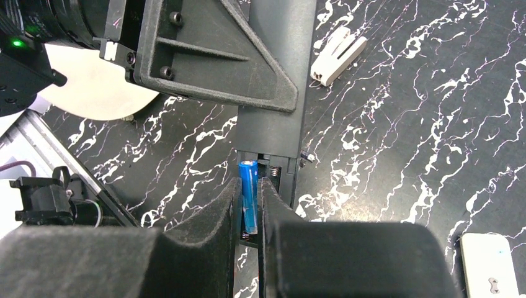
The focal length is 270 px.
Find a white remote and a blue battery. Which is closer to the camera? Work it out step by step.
White remote: at (486, 252), depth ≈ 32.9 cm
Blue battery: at (249, 164), depth ≈ 14.4 cm
Comparison: 14.4 < 32.9
Closer to the camera: blue battery
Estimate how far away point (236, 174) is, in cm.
45.2
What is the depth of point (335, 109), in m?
0.45
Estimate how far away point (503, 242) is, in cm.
32.8
